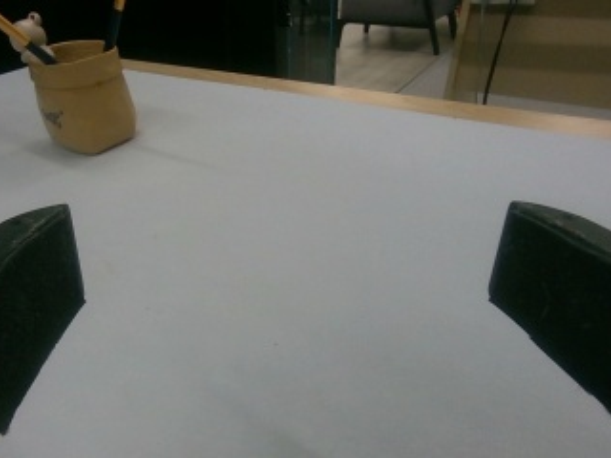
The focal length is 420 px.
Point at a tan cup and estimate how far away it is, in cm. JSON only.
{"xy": [83, 90], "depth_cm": 32.6}
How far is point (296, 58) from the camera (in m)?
1.778
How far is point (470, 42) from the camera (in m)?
1.355
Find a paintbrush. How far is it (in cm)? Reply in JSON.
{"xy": [6, 27], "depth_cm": 29.3}
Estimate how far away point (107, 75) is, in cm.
33.2
